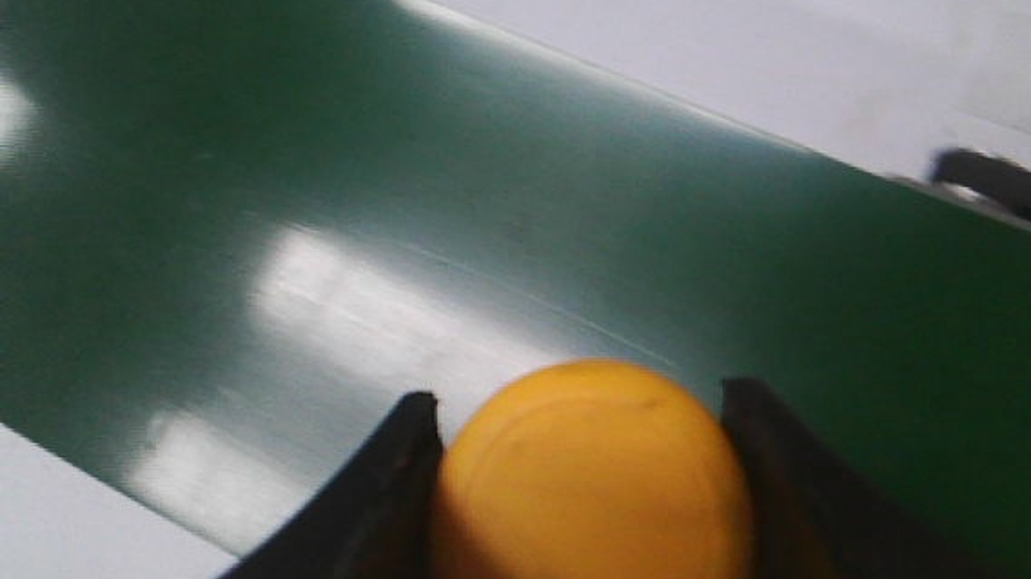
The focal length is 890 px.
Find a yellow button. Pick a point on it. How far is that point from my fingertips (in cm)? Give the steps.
Where the fingertips would meet: pixel (598, 458), depth ≈ 11.7 cm
Yellow button: pixel (594, 523), depth ≈ 9.2 cm
Ahead = object depth - fingertip depth = 9.2 - 11.7 = -2.5 cm
Right of the fingertips ≈ -0.1 cm
Down from the fingertips ≈ 0.0 cm
Total distance = √(ahead² + right² + down²) = √((-2.5)² + (-0.1)² + 0.0²) = 2.5 cm
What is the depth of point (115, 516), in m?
0.29
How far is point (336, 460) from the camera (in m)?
0.22
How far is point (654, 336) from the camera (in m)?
0.22
